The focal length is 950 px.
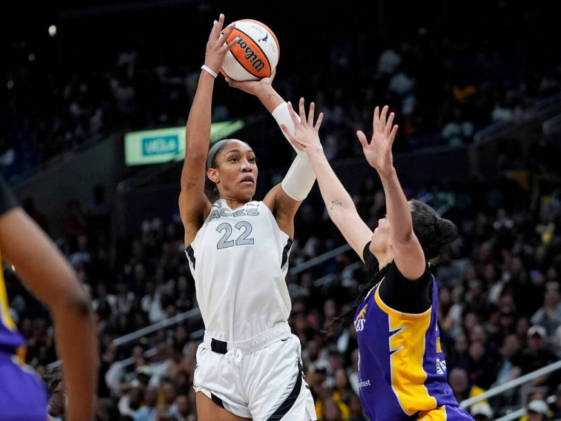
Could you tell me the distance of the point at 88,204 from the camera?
70.1ft

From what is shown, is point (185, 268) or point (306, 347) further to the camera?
point (185, 268)

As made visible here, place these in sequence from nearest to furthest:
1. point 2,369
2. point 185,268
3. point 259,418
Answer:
point 2,369
point 259,418
point 185,268

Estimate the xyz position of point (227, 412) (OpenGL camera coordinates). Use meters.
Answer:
(-0.30, -1.12, -5.28)

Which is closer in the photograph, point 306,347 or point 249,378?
point 249,378

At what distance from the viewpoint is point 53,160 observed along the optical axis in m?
21.8

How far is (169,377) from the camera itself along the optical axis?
1265cm

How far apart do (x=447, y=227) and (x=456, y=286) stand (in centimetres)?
808

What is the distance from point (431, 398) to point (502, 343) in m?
6.87

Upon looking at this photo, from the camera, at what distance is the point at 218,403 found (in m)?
5.28

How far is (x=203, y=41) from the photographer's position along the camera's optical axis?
25.2 meters

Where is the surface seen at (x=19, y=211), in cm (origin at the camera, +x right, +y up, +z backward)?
(-62, 0, -226)

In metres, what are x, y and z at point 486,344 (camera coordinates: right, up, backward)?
(2.33, -1.52, -10.81)

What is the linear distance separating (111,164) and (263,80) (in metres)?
16.2

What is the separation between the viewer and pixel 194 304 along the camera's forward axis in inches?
616

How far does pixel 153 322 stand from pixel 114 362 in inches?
60.6

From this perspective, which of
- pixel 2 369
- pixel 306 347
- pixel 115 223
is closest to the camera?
pixel 2 369

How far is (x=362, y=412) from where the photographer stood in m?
10.3

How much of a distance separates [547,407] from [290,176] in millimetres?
5148

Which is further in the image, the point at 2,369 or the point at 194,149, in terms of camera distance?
the point at 194,149

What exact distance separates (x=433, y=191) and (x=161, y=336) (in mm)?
4977

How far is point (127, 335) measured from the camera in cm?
1562

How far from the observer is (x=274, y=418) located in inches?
203
